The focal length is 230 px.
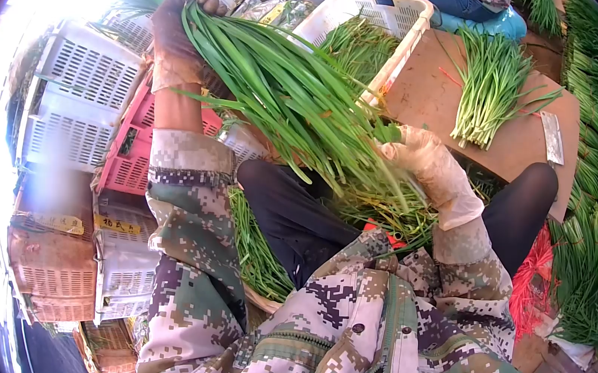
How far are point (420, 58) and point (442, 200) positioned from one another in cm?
54.5

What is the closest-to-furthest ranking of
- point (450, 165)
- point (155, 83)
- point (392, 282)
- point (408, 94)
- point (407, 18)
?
point (155, 83) < point (450, 165) < point (392, 282) < point (408, 94) < point (407, 18)

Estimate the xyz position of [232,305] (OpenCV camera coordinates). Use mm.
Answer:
(-85, 152, 257)

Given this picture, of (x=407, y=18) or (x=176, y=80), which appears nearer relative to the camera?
(x=176, y=80)

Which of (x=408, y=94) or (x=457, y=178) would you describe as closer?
(x=457, y=178)

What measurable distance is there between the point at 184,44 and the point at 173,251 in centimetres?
23.2

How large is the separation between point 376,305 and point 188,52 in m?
0.372

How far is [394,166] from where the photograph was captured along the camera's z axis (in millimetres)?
258

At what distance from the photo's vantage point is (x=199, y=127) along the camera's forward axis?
260mm

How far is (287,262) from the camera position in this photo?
1.564ft

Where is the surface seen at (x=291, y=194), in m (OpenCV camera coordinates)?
(-0.016, 0.016, 0.484)

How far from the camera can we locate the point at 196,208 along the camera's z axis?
261 millimetres

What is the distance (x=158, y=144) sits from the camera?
0.752 feet

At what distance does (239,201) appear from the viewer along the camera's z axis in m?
0.786

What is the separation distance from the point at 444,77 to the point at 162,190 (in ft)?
2.306

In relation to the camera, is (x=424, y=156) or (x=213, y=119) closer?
(x=424, y=156)

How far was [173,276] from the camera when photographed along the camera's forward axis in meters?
0.198

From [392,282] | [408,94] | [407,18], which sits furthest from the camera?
[407,18]

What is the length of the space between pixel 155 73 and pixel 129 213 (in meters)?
0.818

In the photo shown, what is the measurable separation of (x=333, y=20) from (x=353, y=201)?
2.624ft

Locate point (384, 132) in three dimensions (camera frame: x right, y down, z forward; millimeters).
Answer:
(103, -66, 260)

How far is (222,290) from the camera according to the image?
10.13 inches

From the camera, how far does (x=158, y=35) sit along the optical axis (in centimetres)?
17.9
